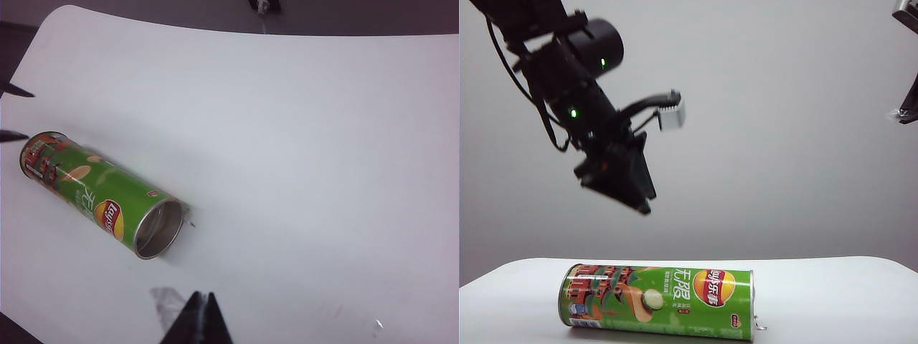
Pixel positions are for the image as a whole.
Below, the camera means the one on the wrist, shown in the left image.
Ignore everything else; how wide is the tub @ <96, 194>?
6.2 cm

Need the tub @ <96, 194>'s length.
21.5 cm

